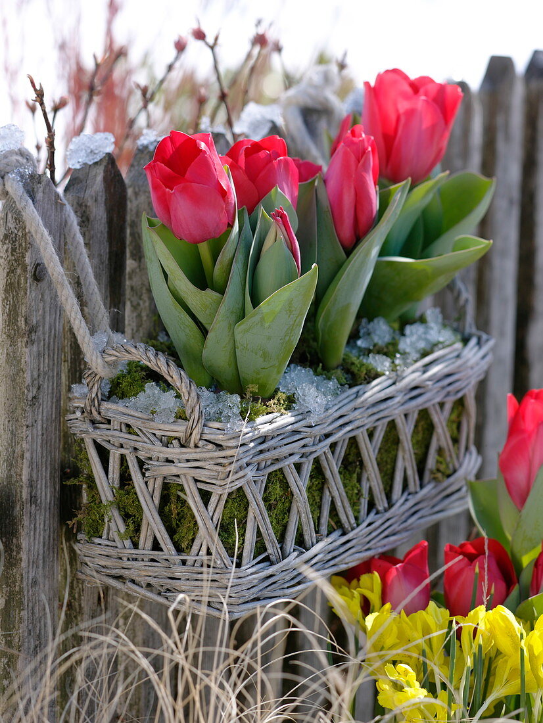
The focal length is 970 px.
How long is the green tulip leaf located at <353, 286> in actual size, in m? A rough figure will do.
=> 0.14 meters
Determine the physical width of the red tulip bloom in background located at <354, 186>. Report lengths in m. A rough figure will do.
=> 0.04 meters
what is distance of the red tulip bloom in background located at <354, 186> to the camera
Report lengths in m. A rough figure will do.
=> 0.68 meters
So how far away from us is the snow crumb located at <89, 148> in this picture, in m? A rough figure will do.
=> 0.73 meters
